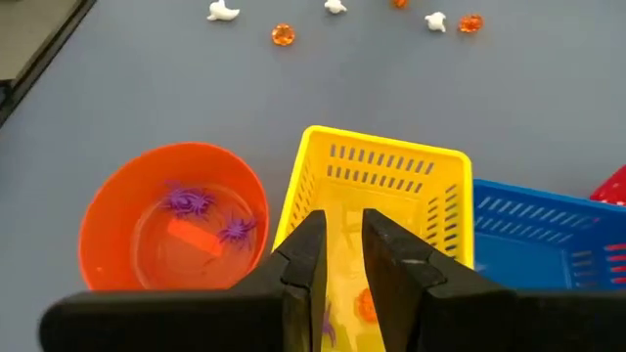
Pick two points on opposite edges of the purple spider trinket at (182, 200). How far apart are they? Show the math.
Actual span ~ 3.3 cm
Edges: (166, 197), (207, 207)
Span in the image = sqrt((207 - 166)**2 + (207 - 197)**2) = 42 px
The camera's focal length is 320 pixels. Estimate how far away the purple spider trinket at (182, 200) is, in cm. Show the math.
Depth = focal length * actual span / span in the image = 320 * 3.3 / 42 = 25.1 cm
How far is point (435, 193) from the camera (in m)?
0.235
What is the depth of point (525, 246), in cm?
24.0
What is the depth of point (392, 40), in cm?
34.1
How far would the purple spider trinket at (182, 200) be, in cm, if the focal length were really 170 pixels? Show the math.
Depth = focal length * actual span / span in the image = 170 * 3.3 / 42 = 13.4 cm
